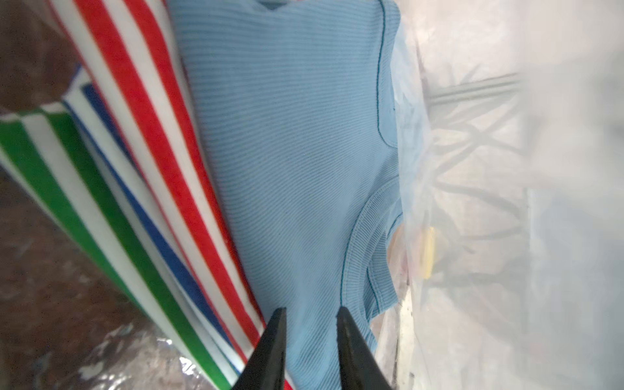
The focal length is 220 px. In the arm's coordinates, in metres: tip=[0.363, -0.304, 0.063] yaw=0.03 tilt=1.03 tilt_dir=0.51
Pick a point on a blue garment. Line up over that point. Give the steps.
Blue garment: at (289, 67)
Going straight down, the gripper lands at: (282, 305)
Error right in the picture ≈ -0.001 m
Error up in the picture ≈ 0.101 m
Picture right, in the arm's axes = (cos(yaw), sin(yaw)) = (cos(0.03), sin(0.03)) = (1.000, 0.030)
Picture up, in the arm's axes = (-sin(yaw), cos(yaw)) = (-0.030, 1.000)
Move = error right × picture right + error up × picture up = -0.001 × (1.000, 0.030) + 0.101 × (-0.030, 1.000) = (-0.004, 0.101) m
Goal = tip + move = (0.363, -0.304) + (-0.004, 0.101) = (0.359, -0.203) m
Distance to move = √((-0.004)² + 0.101²) = 0.101 m
Lined up before the move (within 0.02 m)? 0.101 ≥ 0.02, so no
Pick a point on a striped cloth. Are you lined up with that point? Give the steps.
Striped cloth: at (55, 168)
Going straight down, the gripper lands at: (282, 305)
Error right in the picture ≈ -0.066 m
Error up in the picture ≈ 0.059 m
Picture right, in the arm's axes = (cos(yaw), sin(yaw)) = (cos(0.03), sin(0.03)) = (1.000, 0.030)
Picture up, in the arm's axes = (-sin(yaw), cos(yaw)) = (-0.030, 1.000)
Move = error right × picture right + error up × picture up = -0.066 × (1.000, 0.030) + 0.059 × (-0.030, 1.000) = (-0.068, 0.057) m
Goal = tip + move = (0.363, -0.304) + (-0.068, 0.057) = (0.295, -0.247) m
Distance to move = √((-0.068)² + 0.057²) = 0.089 m
Lined up (within 0.02 m)? 0.089 ≥ 0.02, so no
